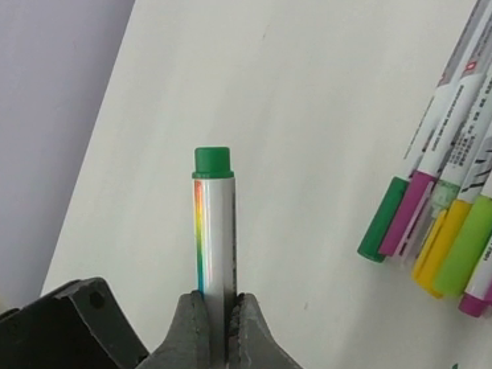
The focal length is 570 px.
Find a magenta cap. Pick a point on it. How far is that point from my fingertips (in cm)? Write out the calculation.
Where the fingertips would meet: at (222, 305), depth ~ 15.0 cm
Magenta cap: at (415, 195), depth ~ 25.7 cm
Ahead = object depth - fingertip depth = 25.7 - 15.0 = 10.7 cm
Right of the fingertips ~ 8.6 cm
Down from the fingertips ~ -3.7 cm
Distance = sqrt(ahead**2 + right**2 + down**2) = sqrt(10.7**2 + 8.6**2 + (-3.7)**2) = 14.2 cm
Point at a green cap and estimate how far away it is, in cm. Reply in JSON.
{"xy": [213, 158], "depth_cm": 13.5}
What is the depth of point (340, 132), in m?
0.324
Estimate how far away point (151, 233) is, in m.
0.506
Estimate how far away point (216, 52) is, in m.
0.484
